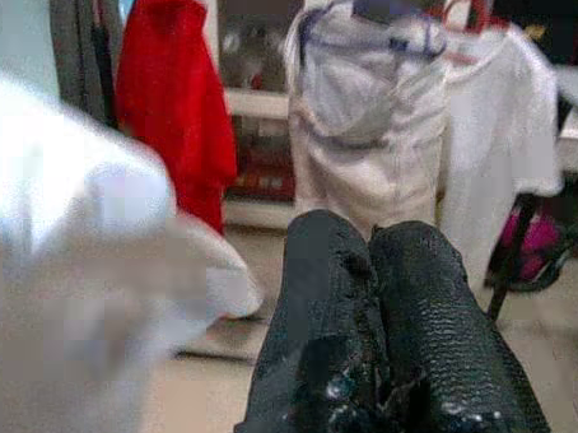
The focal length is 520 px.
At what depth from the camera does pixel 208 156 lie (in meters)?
0.859

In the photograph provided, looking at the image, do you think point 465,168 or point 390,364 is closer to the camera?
point 390,364

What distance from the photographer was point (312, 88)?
0.972 m

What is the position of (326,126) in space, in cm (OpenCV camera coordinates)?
(6.5, -15.4, 87.0)

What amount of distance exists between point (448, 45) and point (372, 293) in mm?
862

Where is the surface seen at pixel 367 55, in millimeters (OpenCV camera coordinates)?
(133, -274, 852)

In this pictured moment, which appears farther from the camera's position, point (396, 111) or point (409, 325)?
point (396, 111)

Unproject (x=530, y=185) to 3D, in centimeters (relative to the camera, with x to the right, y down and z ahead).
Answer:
(41.3, -5.3, 84.5)

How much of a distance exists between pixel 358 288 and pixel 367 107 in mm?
781

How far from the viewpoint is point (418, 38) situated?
0.794 m

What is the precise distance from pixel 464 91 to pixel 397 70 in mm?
131

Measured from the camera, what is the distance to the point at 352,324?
6.5 centimetres

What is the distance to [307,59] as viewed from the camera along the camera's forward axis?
958mm

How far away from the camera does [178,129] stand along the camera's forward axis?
0.857m

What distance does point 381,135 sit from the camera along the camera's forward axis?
2.739 feet

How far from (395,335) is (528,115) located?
817mm

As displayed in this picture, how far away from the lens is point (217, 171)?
0.890 meters

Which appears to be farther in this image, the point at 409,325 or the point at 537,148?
the point at 537,148

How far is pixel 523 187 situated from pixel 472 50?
0.827ft

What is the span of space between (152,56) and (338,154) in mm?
370

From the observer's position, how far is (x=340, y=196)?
900 millimetres
